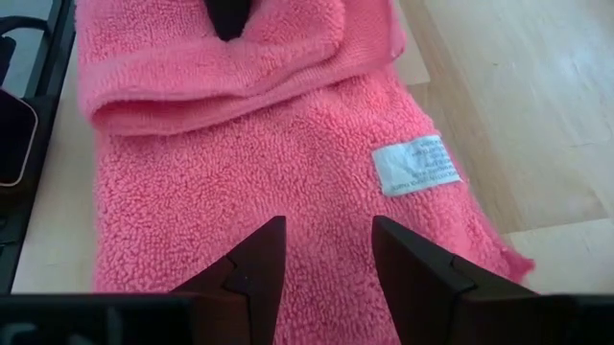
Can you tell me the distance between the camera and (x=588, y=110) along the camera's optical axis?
0.139 meters

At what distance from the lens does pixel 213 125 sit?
132 millimetres

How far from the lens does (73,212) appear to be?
0.136 metres

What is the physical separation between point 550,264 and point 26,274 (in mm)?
203

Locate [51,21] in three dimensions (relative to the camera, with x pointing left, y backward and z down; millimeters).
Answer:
(158, -191, -94)

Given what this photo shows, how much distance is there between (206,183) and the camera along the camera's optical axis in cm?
12.5

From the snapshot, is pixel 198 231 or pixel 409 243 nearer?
pixel 409 243

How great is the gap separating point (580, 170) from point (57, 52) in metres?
0.273

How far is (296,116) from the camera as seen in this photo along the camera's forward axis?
0.132 metres

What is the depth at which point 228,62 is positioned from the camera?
134 millimetres

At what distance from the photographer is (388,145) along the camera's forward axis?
12.2cm

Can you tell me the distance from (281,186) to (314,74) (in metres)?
0.050

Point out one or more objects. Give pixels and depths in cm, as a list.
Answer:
- white label (415, 163): 11.6 cm

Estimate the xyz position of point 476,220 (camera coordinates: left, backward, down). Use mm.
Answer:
(-61, -112, 17)

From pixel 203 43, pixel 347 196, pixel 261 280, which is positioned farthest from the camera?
pixel 203 43

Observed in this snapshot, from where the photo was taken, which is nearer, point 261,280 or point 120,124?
point 261,280

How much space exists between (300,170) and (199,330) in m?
0.090

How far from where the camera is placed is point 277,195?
0.121m
